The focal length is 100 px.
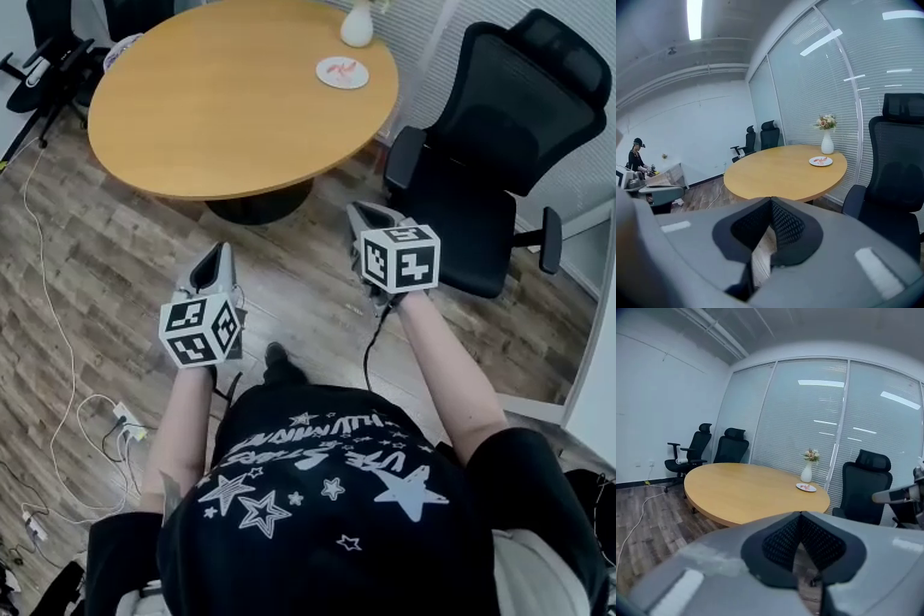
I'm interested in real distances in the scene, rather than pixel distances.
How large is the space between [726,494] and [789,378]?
1562 mm

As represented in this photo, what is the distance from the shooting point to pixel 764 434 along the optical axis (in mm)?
1423

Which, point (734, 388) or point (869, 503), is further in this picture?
point (734, 388)

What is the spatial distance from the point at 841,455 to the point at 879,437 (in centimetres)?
48.7

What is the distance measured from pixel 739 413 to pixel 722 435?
0.563 meters

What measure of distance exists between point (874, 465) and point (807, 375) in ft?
4.441

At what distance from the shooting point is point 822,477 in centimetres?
104.4

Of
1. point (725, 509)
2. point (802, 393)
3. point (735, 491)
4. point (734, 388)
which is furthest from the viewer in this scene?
point (734, 388)

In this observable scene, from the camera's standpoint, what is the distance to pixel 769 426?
54.23 inches

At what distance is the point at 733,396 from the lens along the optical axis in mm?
1788

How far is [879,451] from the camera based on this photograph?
0.689 m

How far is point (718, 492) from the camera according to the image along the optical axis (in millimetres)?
483

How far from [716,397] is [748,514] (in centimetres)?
239.6

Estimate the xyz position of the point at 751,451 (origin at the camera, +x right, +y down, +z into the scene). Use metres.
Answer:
(-0.271, -0.158, 1.531)

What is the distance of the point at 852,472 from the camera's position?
717 mm

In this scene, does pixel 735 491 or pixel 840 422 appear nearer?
pixel 735 491

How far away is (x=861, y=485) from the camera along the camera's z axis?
657mm

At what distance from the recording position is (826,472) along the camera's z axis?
1.018m

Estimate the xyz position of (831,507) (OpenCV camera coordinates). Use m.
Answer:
(0.677, 0.544, 0.989)

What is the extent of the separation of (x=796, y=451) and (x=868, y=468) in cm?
79.2

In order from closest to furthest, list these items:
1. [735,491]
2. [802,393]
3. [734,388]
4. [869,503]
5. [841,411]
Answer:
[735,491] < [869,503] < [841,411] < [802,393] < [734,388]

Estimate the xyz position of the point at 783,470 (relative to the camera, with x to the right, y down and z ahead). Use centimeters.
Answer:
(16.2, 10.6, 130.6)

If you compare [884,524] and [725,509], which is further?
[884,524]
